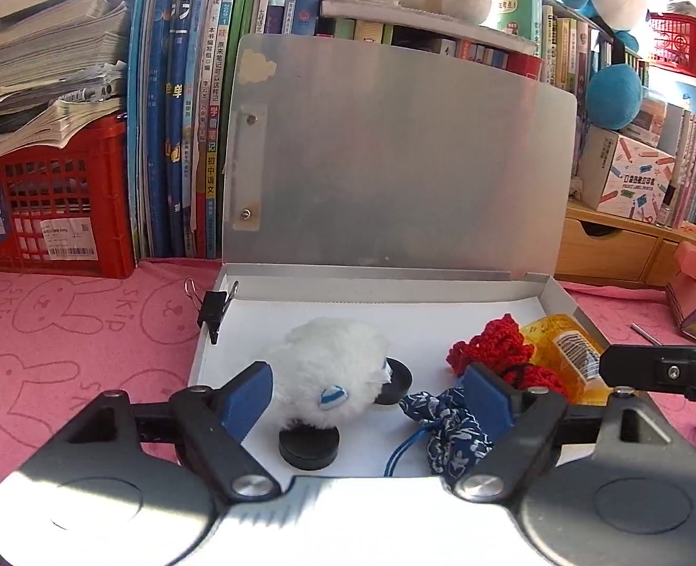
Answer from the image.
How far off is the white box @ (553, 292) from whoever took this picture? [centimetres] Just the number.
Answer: 33.2
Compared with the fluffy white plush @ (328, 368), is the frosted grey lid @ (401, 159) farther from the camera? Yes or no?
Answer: yes
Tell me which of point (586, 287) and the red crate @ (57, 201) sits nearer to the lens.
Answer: red crate @ (57, 201)
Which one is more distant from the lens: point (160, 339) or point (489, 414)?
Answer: point (160, 339)
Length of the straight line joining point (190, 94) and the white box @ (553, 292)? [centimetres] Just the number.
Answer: 36.3
